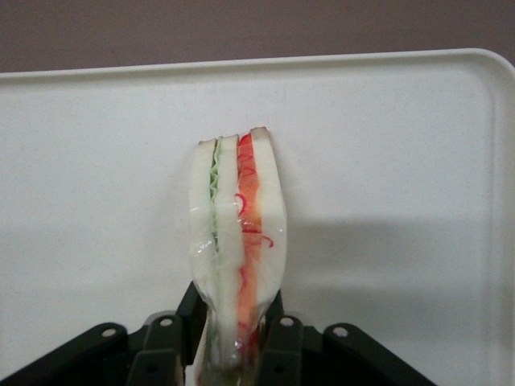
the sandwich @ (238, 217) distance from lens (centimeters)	13.8
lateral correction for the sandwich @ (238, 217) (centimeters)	0.3 to the right
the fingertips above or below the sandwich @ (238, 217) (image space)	below
